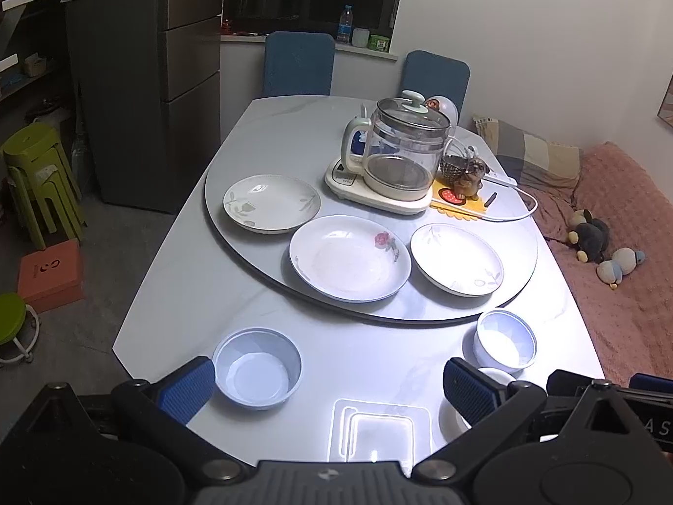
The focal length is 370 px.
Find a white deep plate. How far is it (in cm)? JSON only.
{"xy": [350, 258], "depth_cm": 63.7}
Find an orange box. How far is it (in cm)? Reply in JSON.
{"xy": [49, 274], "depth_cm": 134.1}
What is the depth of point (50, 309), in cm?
135.6
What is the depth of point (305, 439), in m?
0.440
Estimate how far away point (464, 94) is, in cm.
178.9
